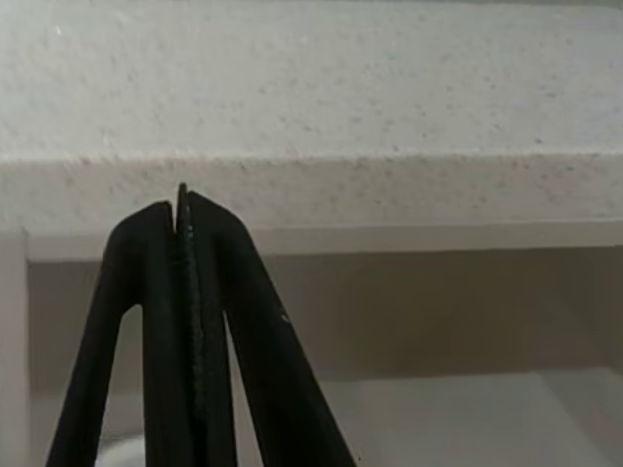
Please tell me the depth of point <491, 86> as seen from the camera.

0.433 m.

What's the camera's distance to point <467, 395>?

0.803 m.

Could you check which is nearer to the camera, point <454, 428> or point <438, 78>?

Point <438, 78>.

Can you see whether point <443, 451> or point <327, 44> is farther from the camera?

Point <443, 451>.

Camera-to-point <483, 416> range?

0.793 m.

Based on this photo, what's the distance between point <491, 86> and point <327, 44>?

0.078 m.

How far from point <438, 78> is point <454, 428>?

0.427 m.

